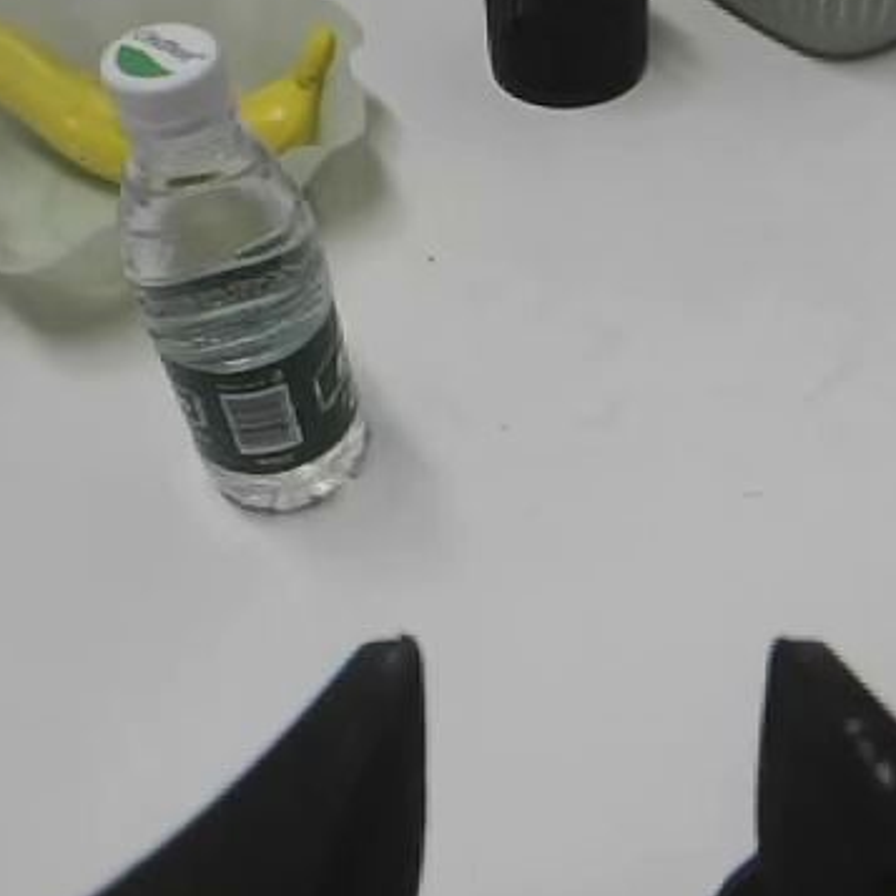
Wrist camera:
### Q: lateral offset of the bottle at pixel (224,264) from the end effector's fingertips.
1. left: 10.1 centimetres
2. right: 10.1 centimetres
1.

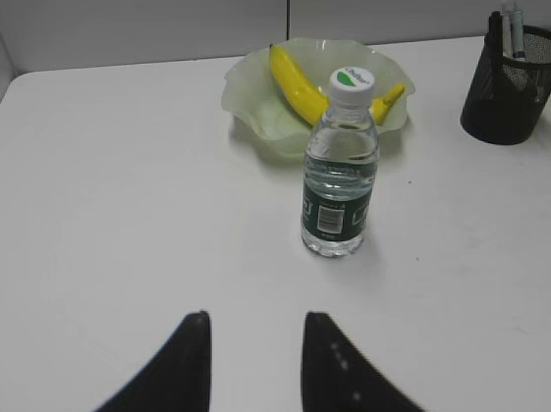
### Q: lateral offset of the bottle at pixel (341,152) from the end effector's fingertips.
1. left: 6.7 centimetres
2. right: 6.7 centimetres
2.

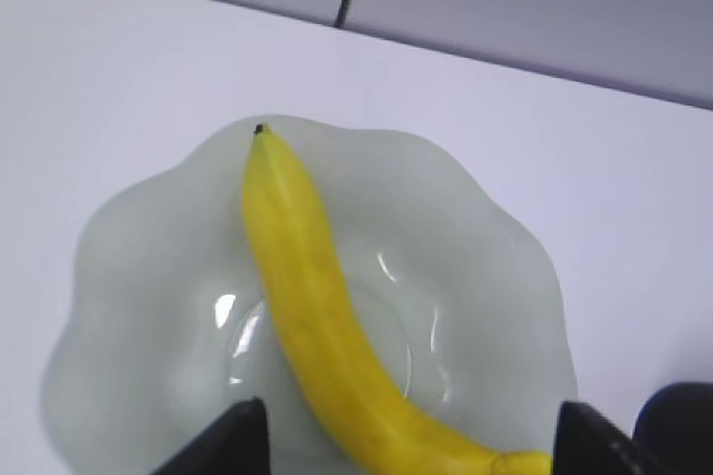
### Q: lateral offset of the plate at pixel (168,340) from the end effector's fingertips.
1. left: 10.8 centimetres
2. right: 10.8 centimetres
1.

